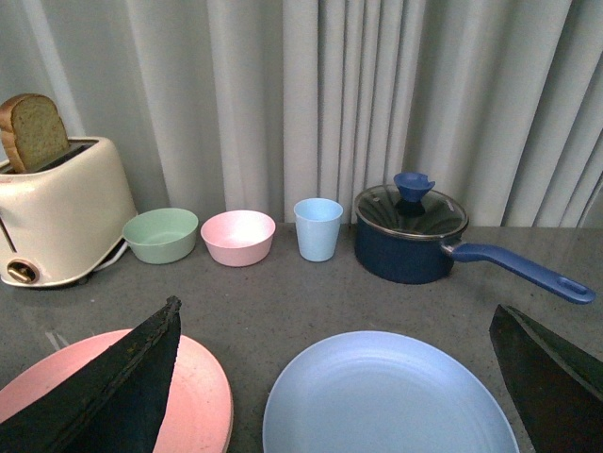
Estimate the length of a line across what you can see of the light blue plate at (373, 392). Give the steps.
Actual size ~ 21.4 cm
Edge pixels: (271, 392), (488, 392)
Apparent size = 488 - 271 = 217 px
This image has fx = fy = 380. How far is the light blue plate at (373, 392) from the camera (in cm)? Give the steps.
Distance = focal length * actual size / apparent size = 380 * 21.4 / 217 = 37.5 cm
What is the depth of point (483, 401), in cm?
36.4
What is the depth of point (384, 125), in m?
0.607
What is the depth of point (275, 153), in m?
0.673
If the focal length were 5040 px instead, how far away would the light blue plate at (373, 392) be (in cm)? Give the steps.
Distance = focal length * actual size / apparent size = 5040 * 21.4 / 217 = 497.0 cm
